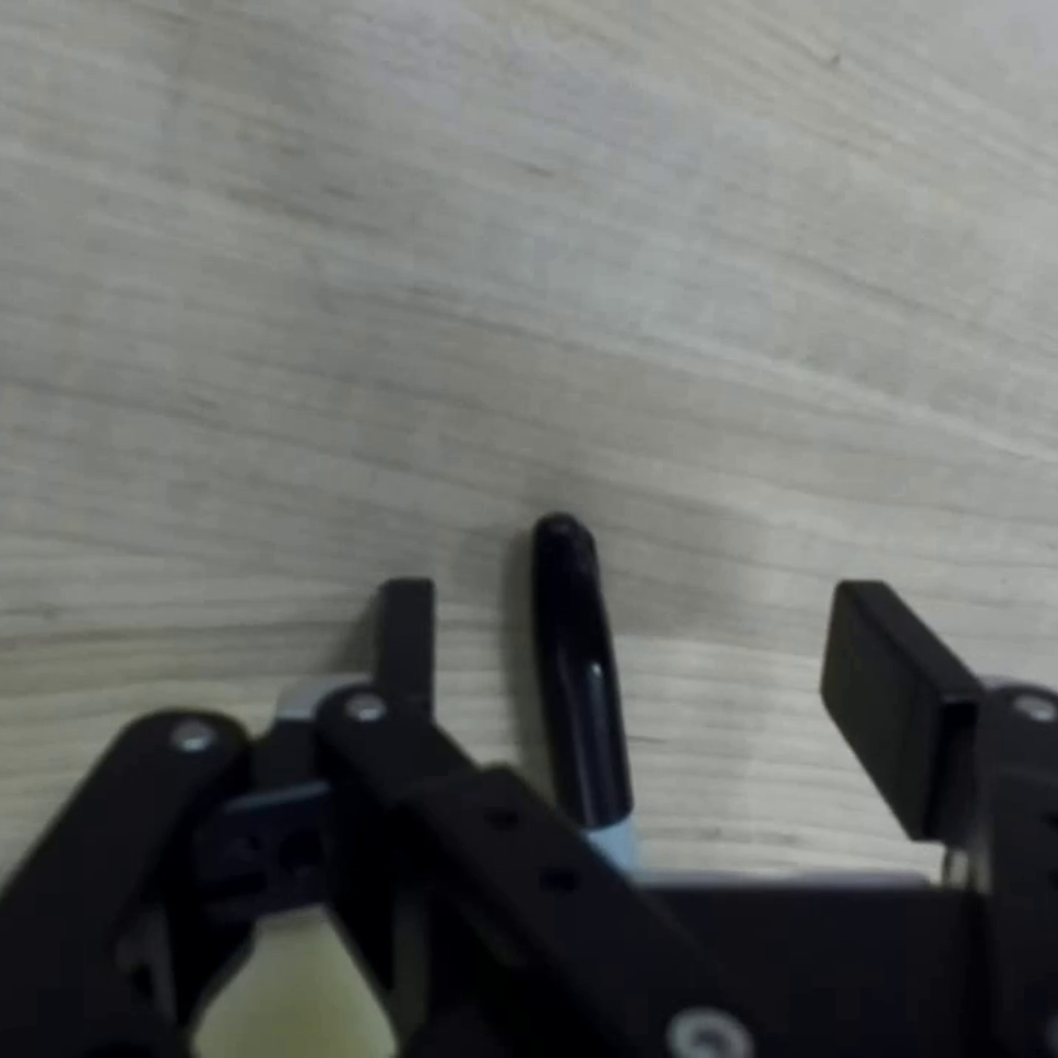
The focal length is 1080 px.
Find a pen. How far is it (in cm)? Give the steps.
Pixel: (579, 676)
Edge pixels: (539, 698), (619, 687)
Size in pixels = √((619 - 539)² + (698 - 687)²) = 81 px
Actual size ≈ 1.2 cm
Depth = focal length · actual size / size in pixels = 1080 · 1.2 / 81 = 16.0 cm
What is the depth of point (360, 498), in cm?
15.9
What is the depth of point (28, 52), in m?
0.13
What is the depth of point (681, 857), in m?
0.19
